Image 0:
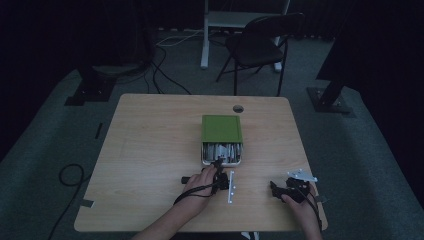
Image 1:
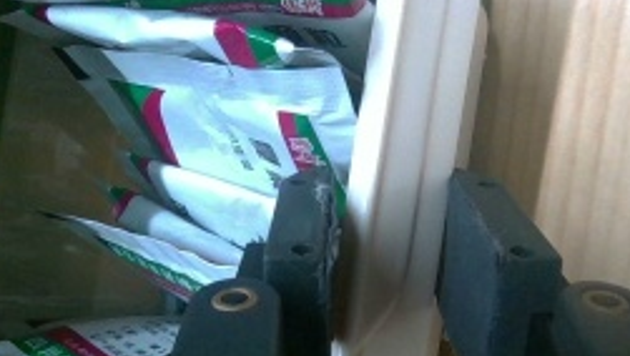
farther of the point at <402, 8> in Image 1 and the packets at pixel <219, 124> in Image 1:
The packets at pixel <219, 124> in Image 1.
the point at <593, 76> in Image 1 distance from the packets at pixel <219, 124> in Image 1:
8.7 centimeters.
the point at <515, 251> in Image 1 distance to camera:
7.2 centimeters.
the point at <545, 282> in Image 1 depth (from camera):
7.0 centimeters.
